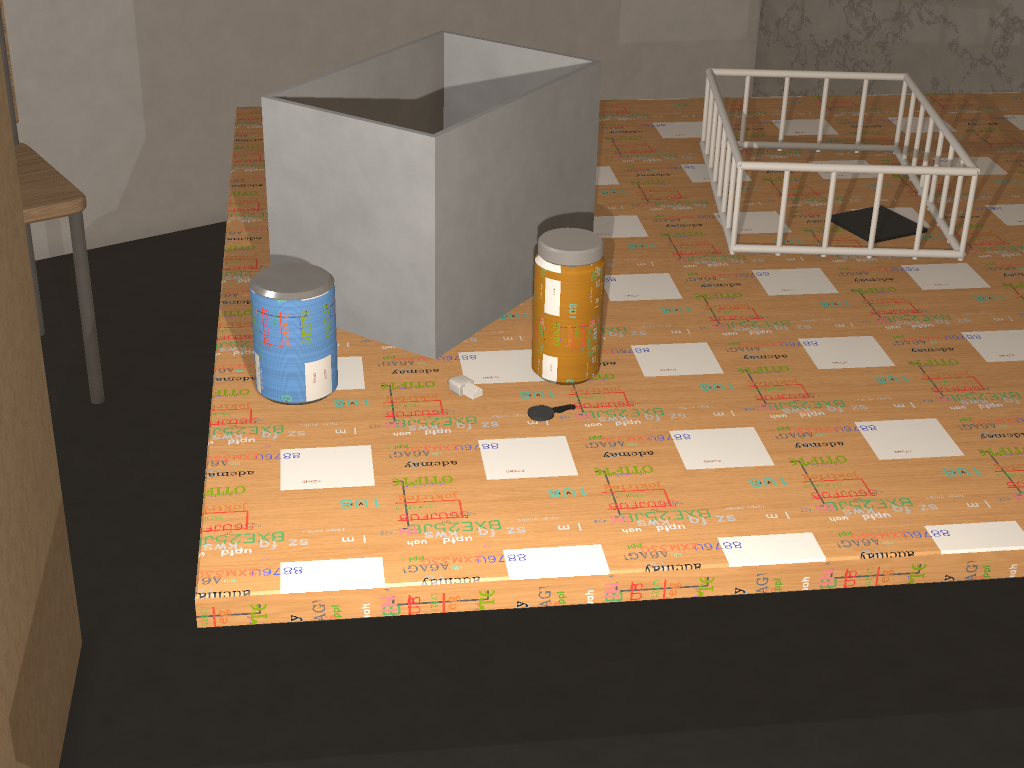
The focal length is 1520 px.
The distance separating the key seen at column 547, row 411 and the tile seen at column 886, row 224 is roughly two feet.
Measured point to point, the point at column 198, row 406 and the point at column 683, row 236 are six feet apart.
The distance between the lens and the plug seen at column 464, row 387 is five feet.
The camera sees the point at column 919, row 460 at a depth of four feet.
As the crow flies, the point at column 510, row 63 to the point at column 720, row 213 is one foot.
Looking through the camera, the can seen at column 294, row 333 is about four feet away.
